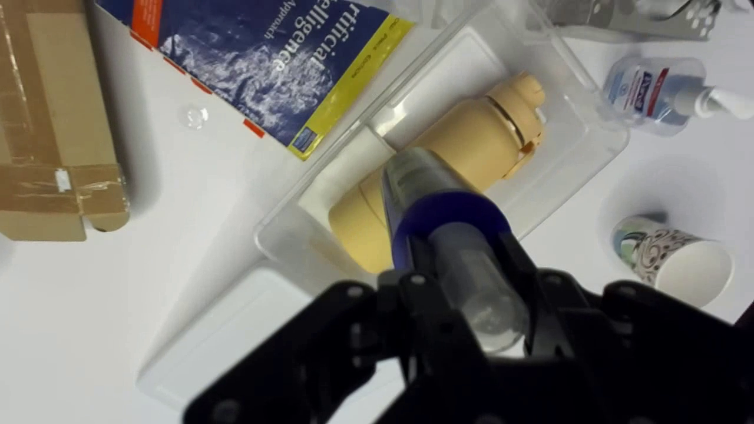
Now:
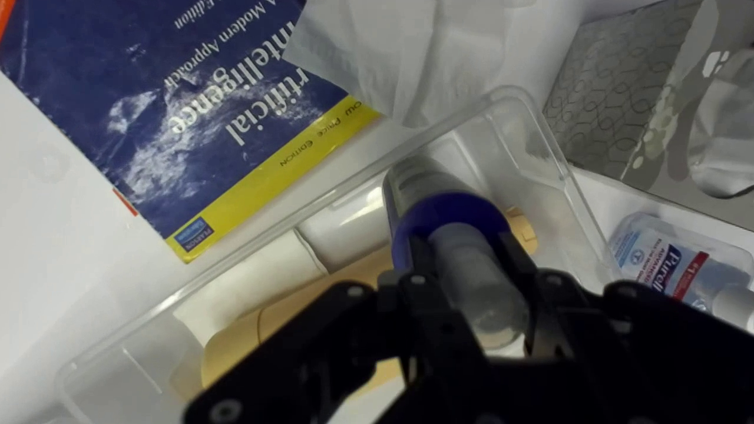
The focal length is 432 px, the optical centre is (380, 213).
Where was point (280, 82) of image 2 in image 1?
[341, 17]
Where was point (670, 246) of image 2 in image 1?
[645, 72]
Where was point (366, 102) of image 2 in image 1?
[402, 16]
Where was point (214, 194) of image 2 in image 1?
[311, 109]
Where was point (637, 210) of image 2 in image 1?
[622, 56]
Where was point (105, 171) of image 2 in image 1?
[239, 106]
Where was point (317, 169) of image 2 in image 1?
[375, 76]
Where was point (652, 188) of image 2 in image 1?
[611, 24]
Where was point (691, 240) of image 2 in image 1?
[659, 64]
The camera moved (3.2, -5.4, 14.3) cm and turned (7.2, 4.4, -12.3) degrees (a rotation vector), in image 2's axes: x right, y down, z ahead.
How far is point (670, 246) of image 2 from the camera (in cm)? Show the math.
In image 1: (645, 72)
Lens distortion: small
With the camera's turn undone = (645, 72) rotated by (-7.2, -4.4, 12.3) degrees = (612, 186)
Disparity in y = 186 - 246 = -60 px
Pixels from centre = 186 - 213 = -27 px
Depth = (focal length * move down - pixels from centre * move ahead) / disparity = (432 * (-5.4) - (-27) * 14.3) / (-60) = (-2332.8 - (-386.1)) / (-60) = -1946.7 / (-60) = 32.4 cm
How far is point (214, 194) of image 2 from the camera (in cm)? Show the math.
In image 1: (311, 109)
Lens distortion: small
With the camera's turn undone = (311, 109) rotated by (-7.2, -4.4, 12.3) degrees = (297, 148)
Disparity in x = 297 - 214 = 83 px
Pixels from centre = 297 - 380 = -83 px
Depth = (focal length * move right - pixels from centre * move ahead) / disparity = (432 * 3.2 - (-83) * 14.3) / 83 = (1382.4 - (-1186.9)) / 83 = 2569.3 / 83 = 31.0 cm
